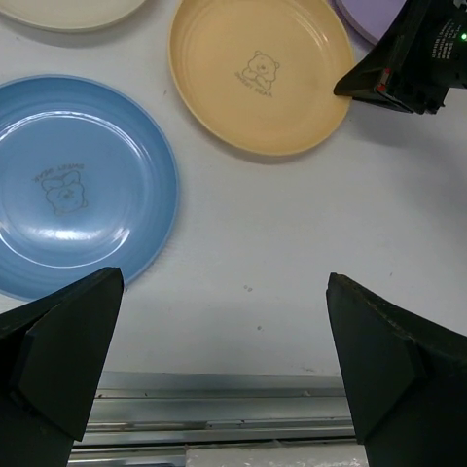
### Of the left or right border of the picture, which does the blue plate seen at x=54, y=180 sit away from?
right

### Is a small leftward camera yaw a good way to centre the blue plate seen at x=54, y=180?
yes

